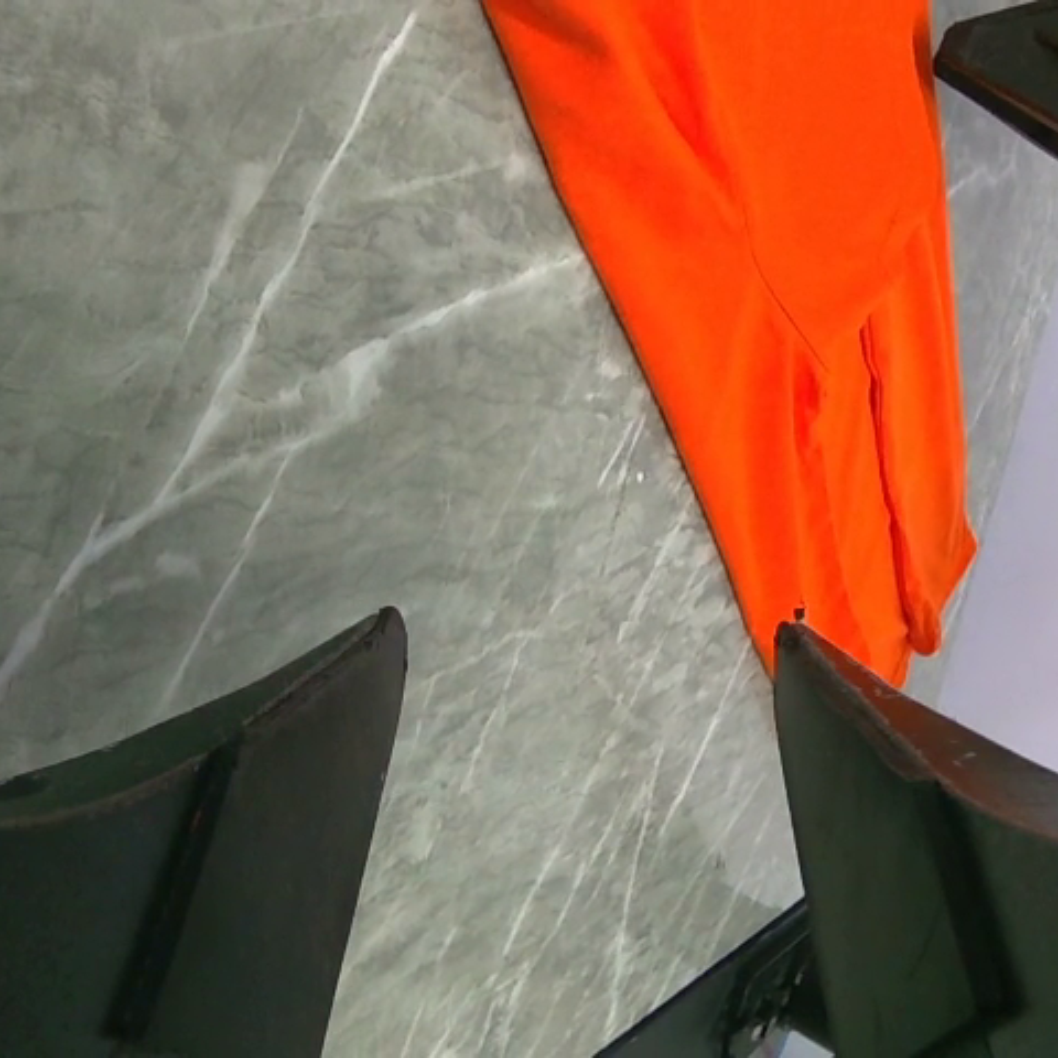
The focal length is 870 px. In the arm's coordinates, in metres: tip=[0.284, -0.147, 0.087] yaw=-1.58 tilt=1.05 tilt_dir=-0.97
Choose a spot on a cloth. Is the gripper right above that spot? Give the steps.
Cloth: pixel (743, 148)
Spot straight below the gripper: (310, 541)
Gap right in the image ~ 0.156 m
Gap up in the image ~ 0.087 m
Image right, in the arm's axes = (cos(yaw), sin(yaw)) = (cos(-1.58), sin(-1.58)) = (-0.009, -1.000)
Image up, in the arm's axes = (-sin(yaw), cos(yaw)) = (1.000, -0.009)
Move = gap right * image right + gap up * image up = 0.156 * (-0.009, -1.000) + 0.087 * (1.000, -0.009) = (0.086, -0.157) m
Target = tip + move = (0.284, -0.147) + (0.086, -0.157) = (0.370, -0.304) m
Length of the move = sqrt(0.086**2 + (-0.157)**2) = 0.179 m
Lined up (within 0.02 m)? 0.179 >= 0.02, so no
